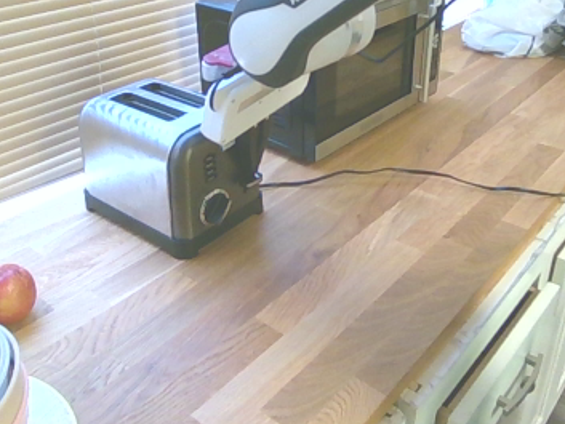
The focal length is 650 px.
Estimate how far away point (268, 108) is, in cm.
86.3
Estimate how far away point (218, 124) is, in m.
0.79
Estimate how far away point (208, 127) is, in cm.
79.8
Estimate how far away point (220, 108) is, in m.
0.78
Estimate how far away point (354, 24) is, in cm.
70.3
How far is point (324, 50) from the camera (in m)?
0.68
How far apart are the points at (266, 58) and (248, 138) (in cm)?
25.2
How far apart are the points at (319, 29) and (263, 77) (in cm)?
8.8
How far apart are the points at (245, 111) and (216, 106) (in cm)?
4.8
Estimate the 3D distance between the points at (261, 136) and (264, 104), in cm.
6.3
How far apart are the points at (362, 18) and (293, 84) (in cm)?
20.9
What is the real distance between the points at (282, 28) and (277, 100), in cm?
25.4
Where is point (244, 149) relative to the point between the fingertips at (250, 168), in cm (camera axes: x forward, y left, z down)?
-3.1, 0.7, -2.8
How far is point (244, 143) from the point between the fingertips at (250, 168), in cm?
5.4
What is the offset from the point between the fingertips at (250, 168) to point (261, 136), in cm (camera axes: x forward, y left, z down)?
-3.8, -1.9, -4.5
